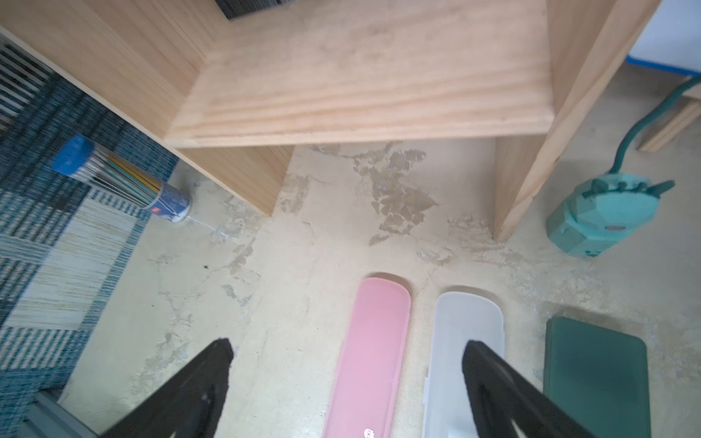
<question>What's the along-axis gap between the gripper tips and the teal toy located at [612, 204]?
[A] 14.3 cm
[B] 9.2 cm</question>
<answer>A</answer>
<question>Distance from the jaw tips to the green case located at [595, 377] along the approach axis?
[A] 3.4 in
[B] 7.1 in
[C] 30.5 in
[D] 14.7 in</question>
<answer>A</answer>
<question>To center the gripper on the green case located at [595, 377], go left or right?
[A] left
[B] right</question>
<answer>B</answer>
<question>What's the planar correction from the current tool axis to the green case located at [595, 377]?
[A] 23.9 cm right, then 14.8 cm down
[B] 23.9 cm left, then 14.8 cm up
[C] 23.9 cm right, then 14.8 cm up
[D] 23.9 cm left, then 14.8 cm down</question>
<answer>A</answer>
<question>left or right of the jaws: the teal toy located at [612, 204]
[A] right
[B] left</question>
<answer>A</answer>
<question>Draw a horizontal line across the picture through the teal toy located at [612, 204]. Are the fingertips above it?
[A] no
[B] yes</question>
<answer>A</answer>
